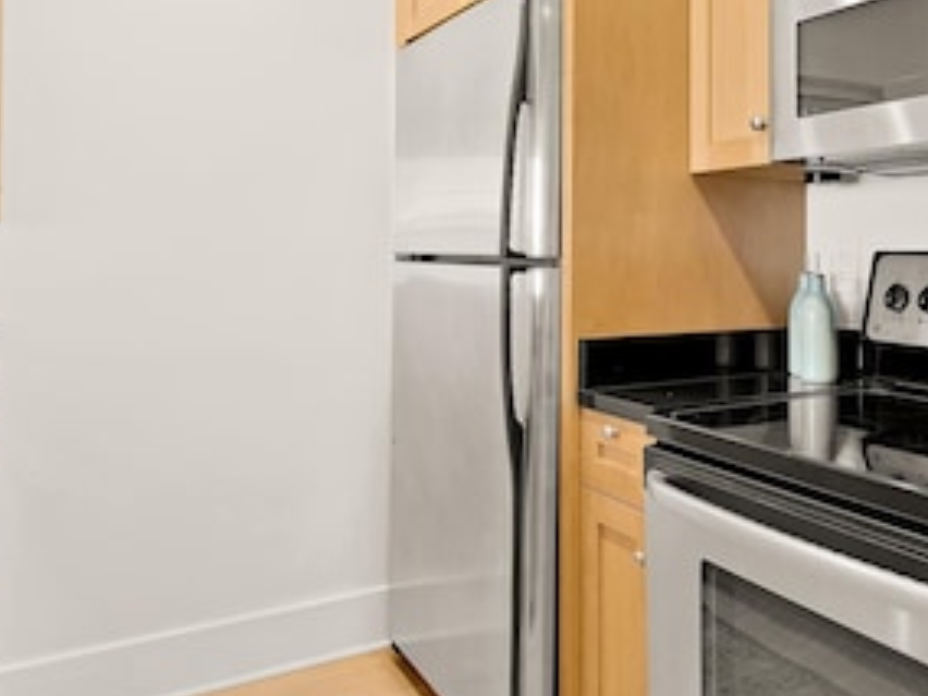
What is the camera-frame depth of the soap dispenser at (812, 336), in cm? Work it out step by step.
Edges: (809, 269), (813, 389)
Actual span parallel to the image plane ≈ 24.9 cm
Apparent span = sqrt((813 - 809)^2 + (389 - 269)^2) = 120 px
Focal length ≈ 960 px
Distance from the camera = focal length * actual span / apparent span = 960 * 24.9 / 120 = 199.2 cm
